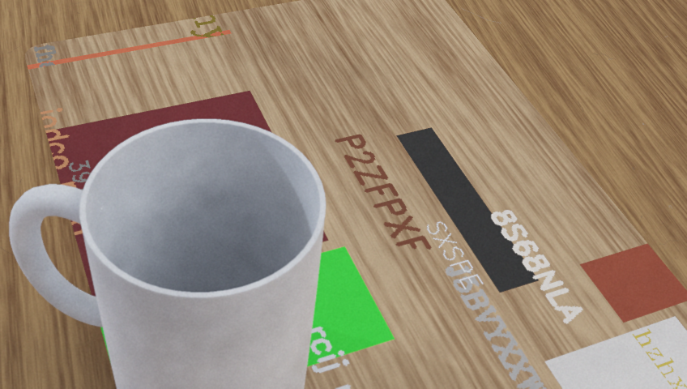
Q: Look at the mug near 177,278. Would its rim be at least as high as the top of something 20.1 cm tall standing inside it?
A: no
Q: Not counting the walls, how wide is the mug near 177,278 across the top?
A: 6.8 cm
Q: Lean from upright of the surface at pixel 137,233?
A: 1 degree
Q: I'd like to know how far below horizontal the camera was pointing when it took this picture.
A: 46 degrees
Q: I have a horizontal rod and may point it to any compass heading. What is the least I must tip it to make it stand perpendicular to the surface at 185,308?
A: 0 degrees
